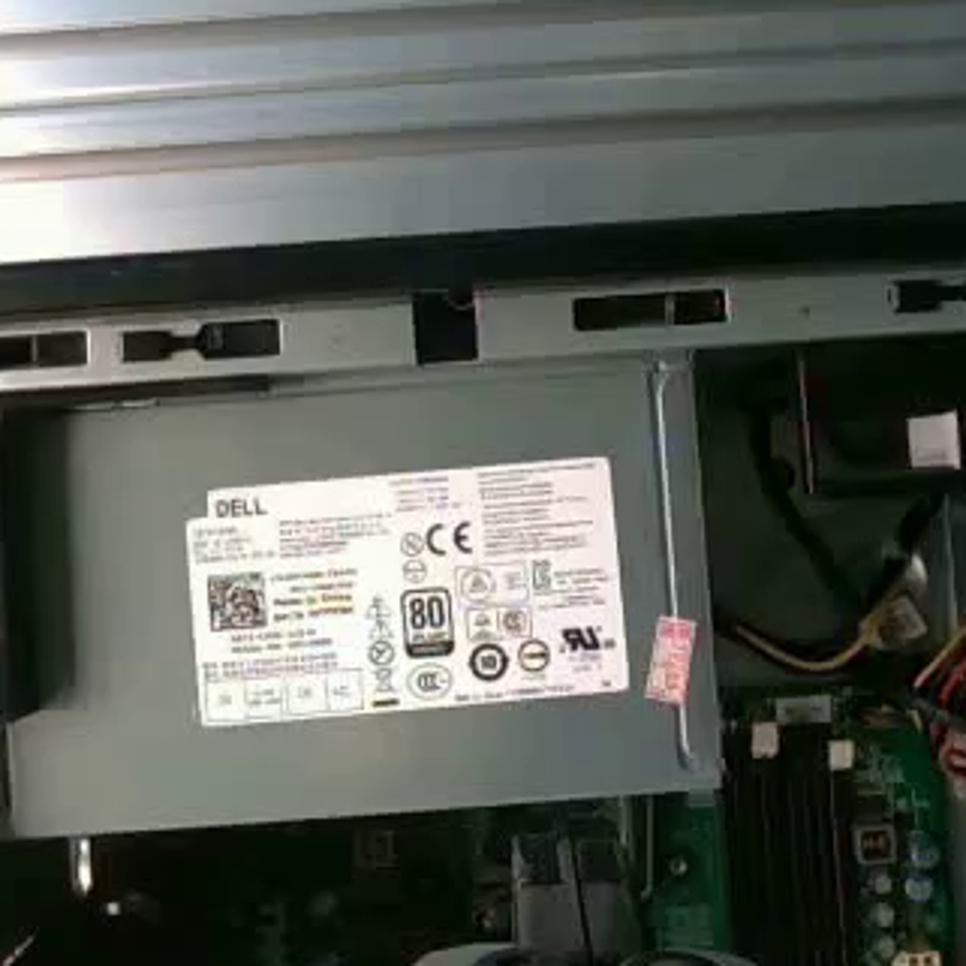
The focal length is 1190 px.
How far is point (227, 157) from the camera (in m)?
0.379
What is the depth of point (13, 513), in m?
0.210
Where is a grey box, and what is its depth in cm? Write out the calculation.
Pixel: (118, 753)
Opposite edges: (29, 618), (701, 570)
Apparent span = sqrt((701 - 29)**2 + (618 - 570)**2) = 674 px
Real span ~ 12.2 cm
Depth = focal length * real span / apparent span = 1190 * 12.2 / 674 = 21.5 cm
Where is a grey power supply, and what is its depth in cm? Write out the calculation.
Pixel: (326, 600)
Opposite edges: (26, 619), (701, 571)
Apparent span = sqrt((701 - 26)**2 + (619 - 571)**2) = 677 px
Real span ~ 12.2 cm
Depth = focal length * real span / apparent span = 1190 * 12.2 / 677 = 21.4 cm
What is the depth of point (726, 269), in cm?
20.9
